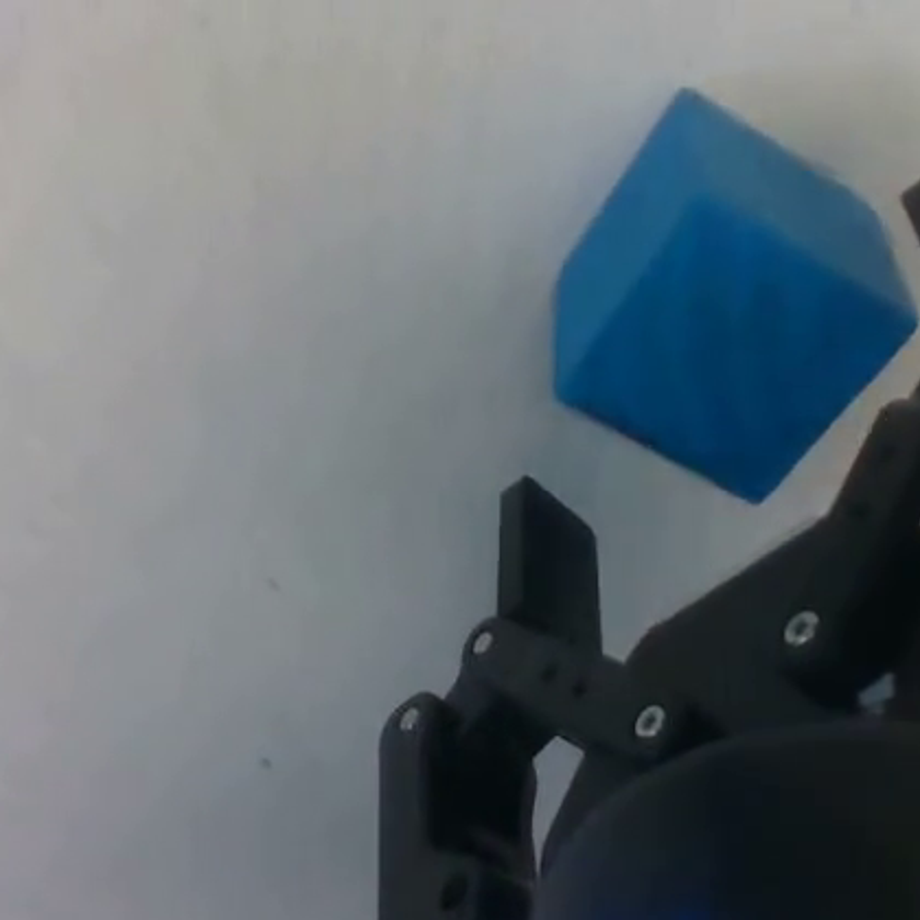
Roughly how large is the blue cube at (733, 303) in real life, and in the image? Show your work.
True size ~ 6.6 cm
Opposite edges: (640, 443), (821, 172)
Apparent size = sqrt((821 - 640)**2 + (443 - 172)**2) = 326 px
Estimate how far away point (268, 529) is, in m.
0.333
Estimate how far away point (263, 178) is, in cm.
27.7
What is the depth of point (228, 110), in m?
0.269
